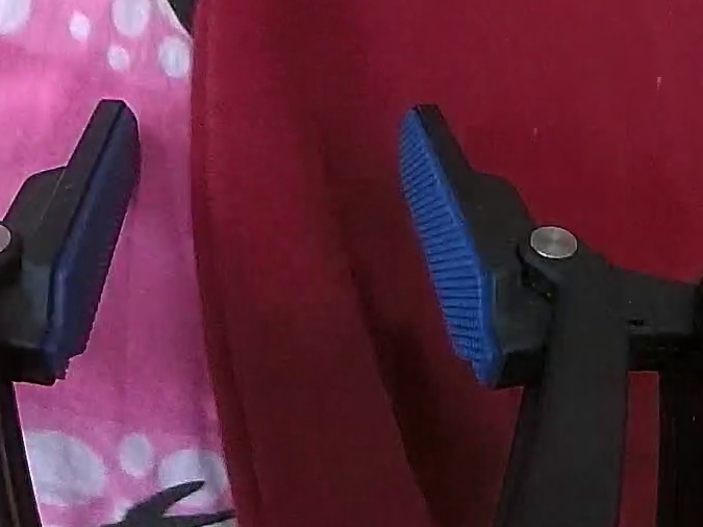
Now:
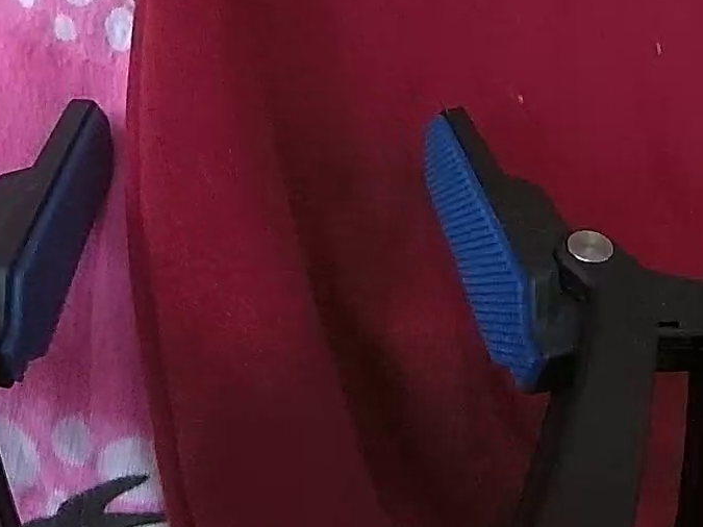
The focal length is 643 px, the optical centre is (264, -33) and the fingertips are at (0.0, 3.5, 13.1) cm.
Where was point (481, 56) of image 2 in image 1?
[497, 82]
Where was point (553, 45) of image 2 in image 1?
[562, 70]
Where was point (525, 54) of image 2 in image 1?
[536, 80]
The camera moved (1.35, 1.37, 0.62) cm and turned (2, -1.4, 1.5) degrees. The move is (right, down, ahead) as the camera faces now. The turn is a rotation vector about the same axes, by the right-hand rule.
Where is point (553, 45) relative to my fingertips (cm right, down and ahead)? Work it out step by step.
Match in image 1: (562, 70)
Lens distortion: too large to triangulate
Depth ≈ 15.2 cm
Right of the camera ≈ 7.4 cm
Down from the camera ≈ 2.0 cm
Offset = (right, down, depth) - fingertips = (7.4, 2.0, 15.2) - (0.0, 3.5, 13.1) = (7.4, -1.5, 2.1) cm
Is that point where the fingertips would close? no
